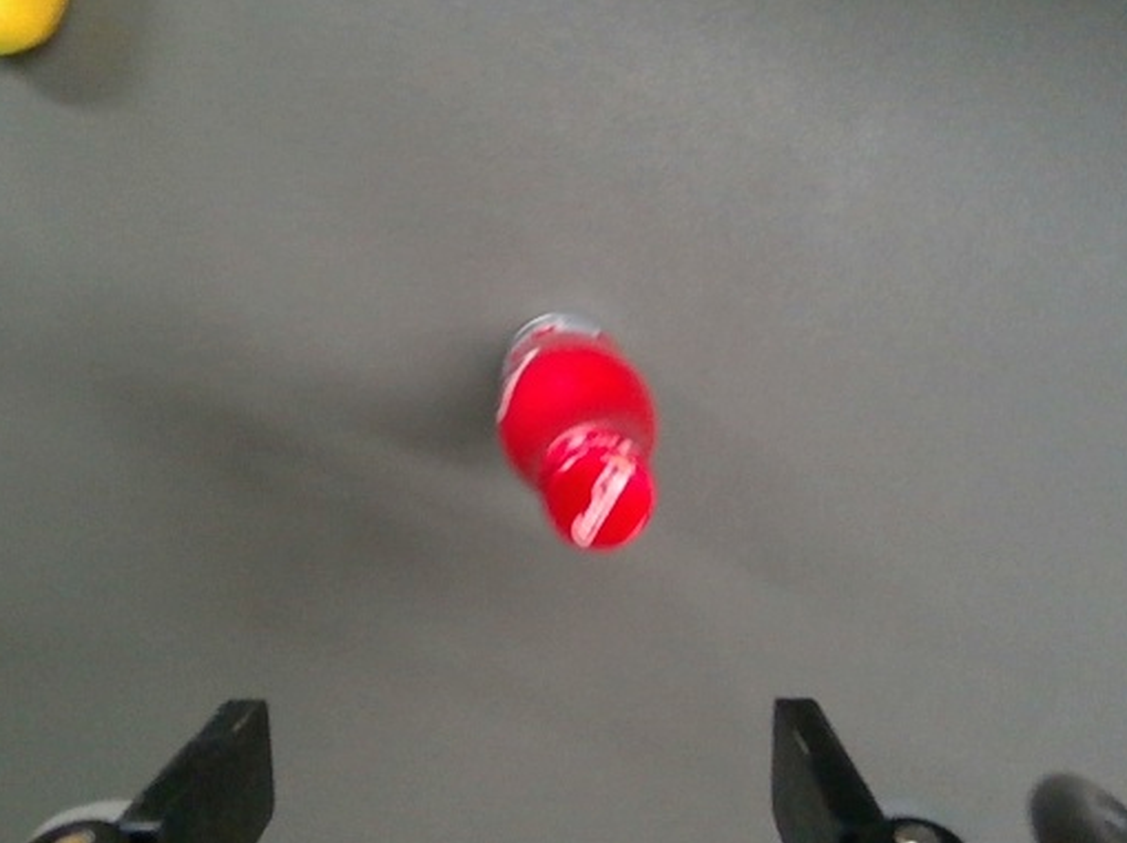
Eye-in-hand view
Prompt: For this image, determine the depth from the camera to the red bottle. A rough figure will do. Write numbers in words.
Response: twenty-eight centimetres

